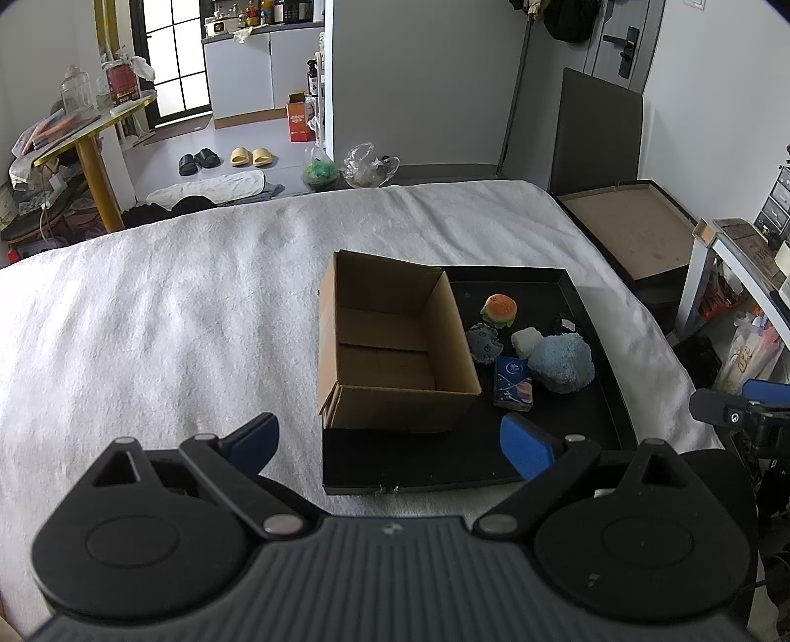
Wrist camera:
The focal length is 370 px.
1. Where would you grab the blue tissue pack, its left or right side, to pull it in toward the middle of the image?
left
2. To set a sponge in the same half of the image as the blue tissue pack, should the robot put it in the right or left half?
right
